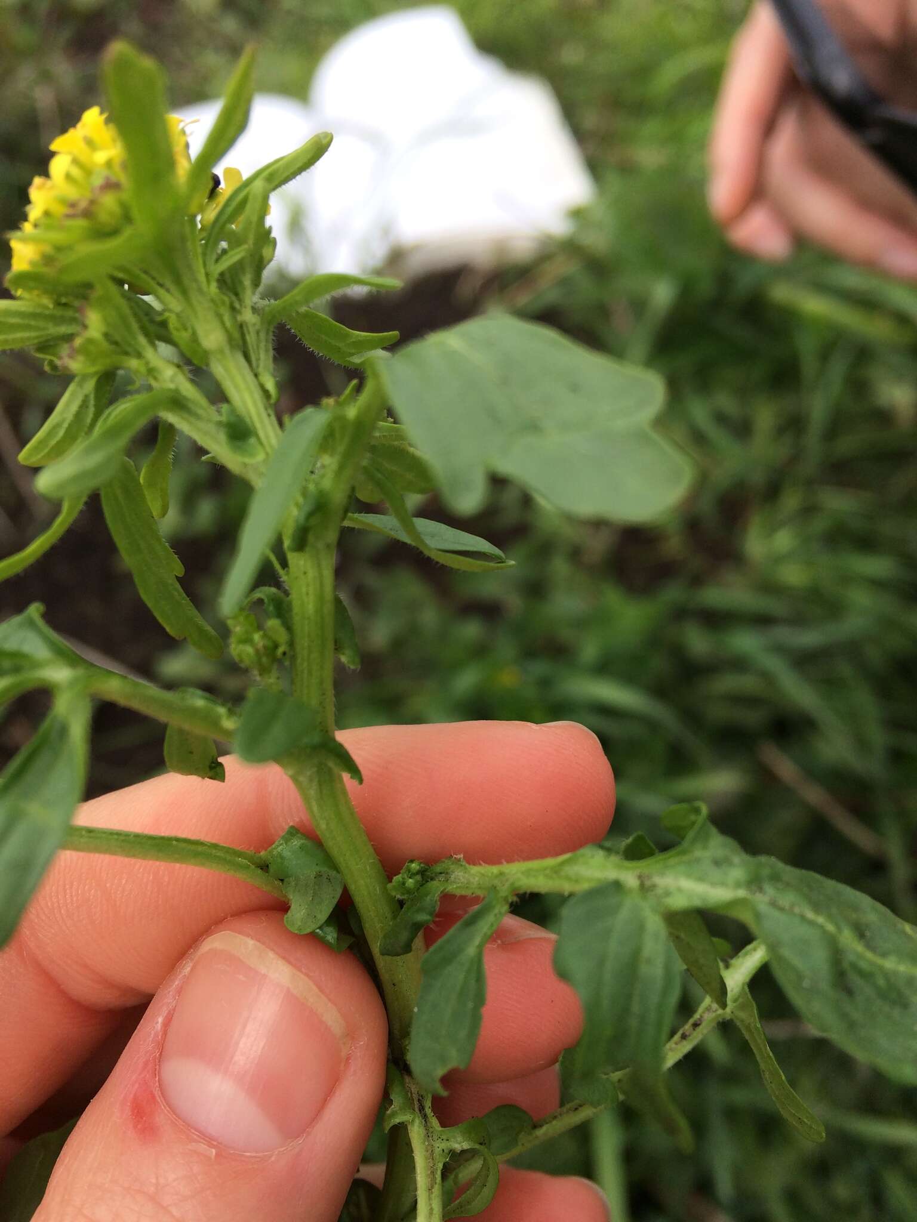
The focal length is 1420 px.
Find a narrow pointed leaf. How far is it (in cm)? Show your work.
Position in the image: (271, 503)
Endpoints: (222, 614), (316, 409)
Size in the image = sqrt((316 - 222)**2 + (614 - 409)**2) = 226 px
Real size ~ 1.9 cm
Distance = focal length * real size / size in the image = 1420 * 1.9 / 226 = 11.9 cm
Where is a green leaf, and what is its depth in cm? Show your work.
Position in the image: (535, 419)
Endpoints: (380, 363), (686, 475)
Size in the image = sqrt((686 - 380)**2 + (475 - 363)**2) = 326 px
Real size ~ 2.8 cm
Distance = focal length * real size / size in the image = 1420 * 2.8 / 326 = 12.2 cm
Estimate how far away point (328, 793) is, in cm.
15.2
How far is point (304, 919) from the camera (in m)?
0.16
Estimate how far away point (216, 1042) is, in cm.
16.5
